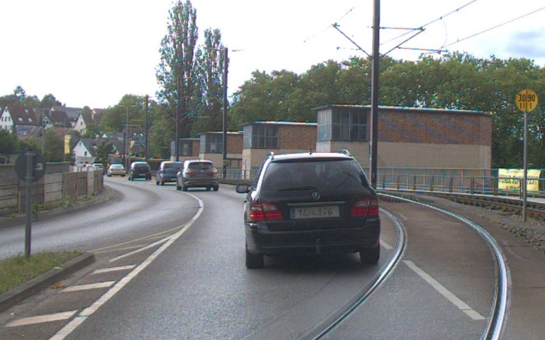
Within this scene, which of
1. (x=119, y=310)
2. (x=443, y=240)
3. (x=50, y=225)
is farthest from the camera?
(x=50, y=225)

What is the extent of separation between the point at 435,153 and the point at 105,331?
6525 cm

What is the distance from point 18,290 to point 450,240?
319 inches

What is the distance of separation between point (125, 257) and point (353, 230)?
269 inches

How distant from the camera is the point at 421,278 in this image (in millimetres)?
11905

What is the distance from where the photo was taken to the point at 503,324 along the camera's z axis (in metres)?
8.62

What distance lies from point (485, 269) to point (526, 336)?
4707 mm

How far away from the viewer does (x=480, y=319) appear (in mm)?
8819

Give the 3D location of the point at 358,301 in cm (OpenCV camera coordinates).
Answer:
(93, 135, 1055)

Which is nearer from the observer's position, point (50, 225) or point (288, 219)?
point (288, 219)

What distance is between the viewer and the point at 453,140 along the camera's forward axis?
7310cm

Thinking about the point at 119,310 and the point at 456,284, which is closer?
the point at 119,310

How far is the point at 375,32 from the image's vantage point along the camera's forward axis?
40.2 metres

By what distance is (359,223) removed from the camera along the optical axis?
11.1 m

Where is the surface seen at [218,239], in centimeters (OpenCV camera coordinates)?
(-108, 135, 2006)

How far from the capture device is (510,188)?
43.9 m

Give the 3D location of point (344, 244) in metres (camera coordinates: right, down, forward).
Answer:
(0.82, 0.81, 11.09)

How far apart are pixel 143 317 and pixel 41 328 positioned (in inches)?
38.3

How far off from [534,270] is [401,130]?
60383 millimetres

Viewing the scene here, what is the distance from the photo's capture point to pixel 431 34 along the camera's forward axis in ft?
133

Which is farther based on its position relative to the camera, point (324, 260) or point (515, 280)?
point (515, 280)

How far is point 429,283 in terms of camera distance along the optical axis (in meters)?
11.5

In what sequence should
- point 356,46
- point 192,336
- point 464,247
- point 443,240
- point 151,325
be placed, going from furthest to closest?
point 356,46
point 443,240
point 464,247
point 151,325
point 192,336
